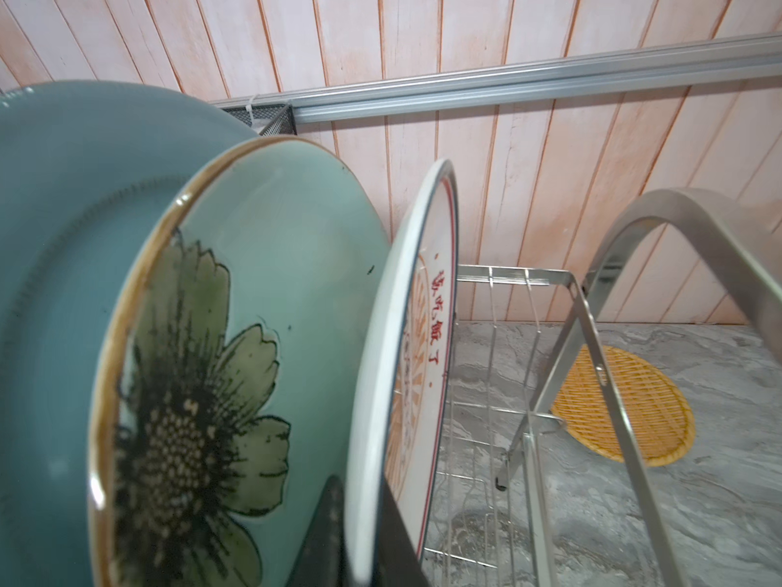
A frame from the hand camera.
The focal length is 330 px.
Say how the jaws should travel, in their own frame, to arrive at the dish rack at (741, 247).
The gripper should go 114 mm right, 58 mm up and 30 mm forward.

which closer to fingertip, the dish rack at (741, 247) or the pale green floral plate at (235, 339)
The pale green floral plate, it's closer.

